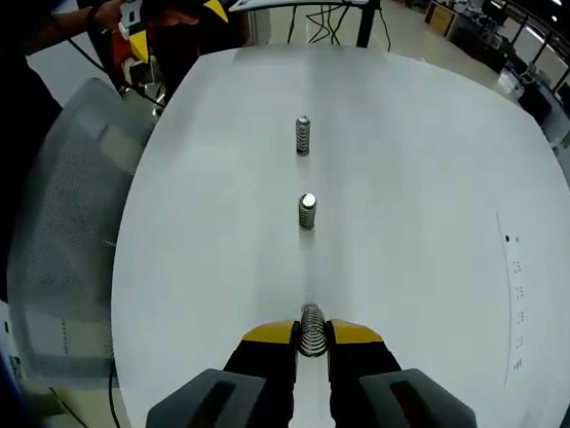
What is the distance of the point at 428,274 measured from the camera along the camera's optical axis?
196 millimetres

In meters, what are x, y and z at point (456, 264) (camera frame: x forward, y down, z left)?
(0.195, 0.059, -0.203)

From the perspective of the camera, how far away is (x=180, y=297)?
20.5 centimetres

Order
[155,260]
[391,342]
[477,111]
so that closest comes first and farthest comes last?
[391,342] < [155,260] < [477,111]

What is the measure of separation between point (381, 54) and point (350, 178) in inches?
15.85

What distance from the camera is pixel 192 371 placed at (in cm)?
17.3

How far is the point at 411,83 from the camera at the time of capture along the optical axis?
0.33m

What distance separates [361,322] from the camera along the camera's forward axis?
0.18m

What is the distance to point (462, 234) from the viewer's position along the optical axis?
0.687ft

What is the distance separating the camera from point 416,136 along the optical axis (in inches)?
10.71

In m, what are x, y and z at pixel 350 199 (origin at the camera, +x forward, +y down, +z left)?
(0.236, -0.017, -0.073)

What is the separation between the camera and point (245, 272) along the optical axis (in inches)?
8.36

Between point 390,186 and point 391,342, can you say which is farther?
point 390,186

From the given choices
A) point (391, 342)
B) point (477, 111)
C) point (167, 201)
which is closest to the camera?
point (391, 342)

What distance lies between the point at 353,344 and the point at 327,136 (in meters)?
0.26

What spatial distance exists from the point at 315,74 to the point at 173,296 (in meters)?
0.41

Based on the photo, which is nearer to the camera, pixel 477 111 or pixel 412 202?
pixel 412 202

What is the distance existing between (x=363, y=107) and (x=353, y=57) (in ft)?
0.64

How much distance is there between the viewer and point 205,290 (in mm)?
207

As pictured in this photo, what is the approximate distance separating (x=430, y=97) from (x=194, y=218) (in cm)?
46.4

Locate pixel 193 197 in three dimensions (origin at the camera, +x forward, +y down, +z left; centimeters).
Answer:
(25.1, -2.2, 11.2)

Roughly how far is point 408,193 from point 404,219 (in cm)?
3.7

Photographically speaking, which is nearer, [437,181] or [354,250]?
[354,250]
